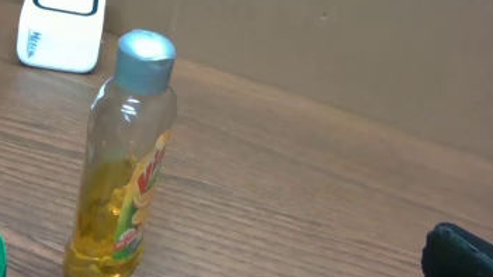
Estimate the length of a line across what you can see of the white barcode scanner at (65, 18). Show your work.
True size ≈ 8.6 cm
Endpoints: (22, 12), (101, 24)
Size in pixels = √((101 − 22)² + (24 − 12)²) = 80 px
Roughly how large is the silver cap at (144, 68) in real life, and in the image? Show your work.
True size ≈ 3.4 cm
Endpoints: (141, 95), (149, 31)
Size in pixels = √((149 − 141)² + (95 − 31)²) = 64 px
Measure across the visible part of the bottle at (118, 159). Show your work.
True size ≈ 4.0 cm
Endpoints: (86, 152), (157, 169)
Size in pixels = √((157 − 86)² + (169 − 152)²) = 73 px
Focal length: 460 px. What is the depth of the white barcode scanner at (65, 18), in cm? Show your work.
Distance from the camera = focal length × true size / size in pixels = 460 × 8.6 / 80 = 49.5 cm
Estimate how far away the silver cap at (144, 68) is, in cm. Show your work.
Distance from the camera = focal length × true size / size in pixels = 460 × 3.4 / 64 = 24.4 cm
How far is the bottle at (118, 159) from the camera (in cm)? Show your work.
Distance from the camera = focal length × true size / size in pixels = 460 × 4.0 / 73 = 25.2 cm
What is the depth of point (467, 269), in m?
0.080
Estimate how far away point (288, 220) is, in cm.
39.3
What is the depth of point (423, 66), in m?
0.588
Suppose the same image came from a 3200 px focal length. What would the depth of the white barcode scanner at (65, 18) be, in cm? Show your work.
Distance from the camera = focal length × true size / size in pixels = 3200 × 8.6 / 80 = 344.0 cm
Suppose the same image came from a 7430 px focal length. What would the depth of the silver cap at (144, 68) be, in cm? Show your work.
Distance from the camera = focal length × true size / size in pixels = 7430 × 3.4 / 64 = 394.7 cm
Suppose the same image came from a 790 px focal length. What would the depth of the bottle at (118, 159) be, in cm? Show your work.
Distance from the camera = focal length × true size / size in pixels = 790 × 4.0 / 73 = 43.3 cm
